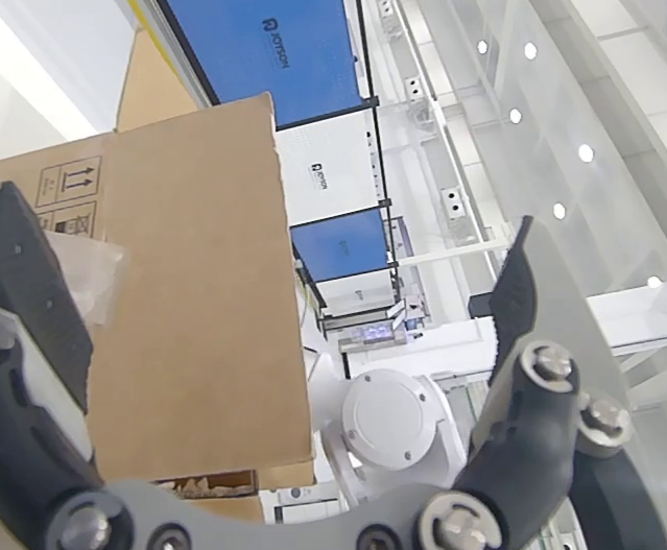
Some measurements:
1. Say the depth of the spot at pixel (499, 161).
About 7.11 metres.
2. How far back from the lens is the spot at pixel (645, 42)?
About 5.10 metres.
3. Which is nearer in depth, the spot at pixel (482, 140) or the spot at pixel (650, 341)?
The spot at pixel (650, 341).
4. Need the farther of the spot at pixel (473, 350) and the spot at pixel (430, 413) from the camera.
The spot at pixel (473, 350).
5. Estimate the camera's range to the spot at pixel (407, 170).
About 6.88 metres.
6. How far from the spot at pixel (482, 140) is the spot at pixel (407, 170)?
About 1.24 metres.
